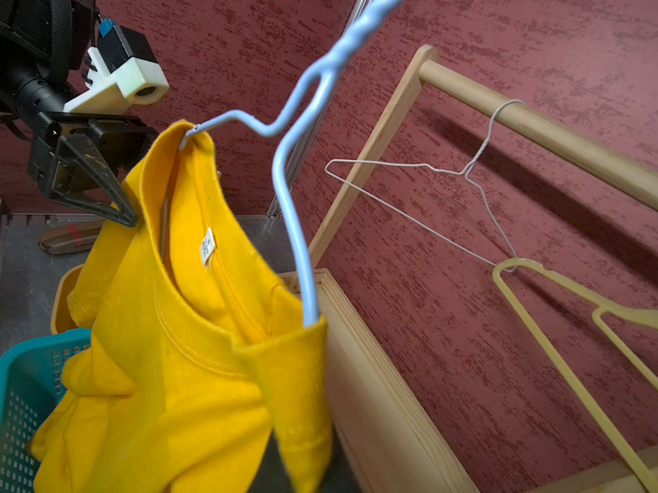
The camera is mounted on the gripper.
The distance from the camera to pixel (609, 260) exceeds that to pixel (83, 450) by 23.6 centimetres.
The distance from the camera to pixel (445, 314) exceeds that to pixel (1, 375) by 37.3 centimetres.
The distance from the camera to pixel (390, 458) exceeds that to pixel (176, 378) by 44.0 centimetres.
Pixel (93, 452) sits 23.1 centimetres from the camera.
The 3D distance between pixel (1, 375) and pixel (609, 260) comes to 82.6 centimetres.
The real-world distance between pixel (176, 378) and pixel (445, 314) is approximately 61.8 centimetres.
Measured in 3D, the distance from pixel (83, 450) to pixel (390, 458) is 52.4 centimetres.
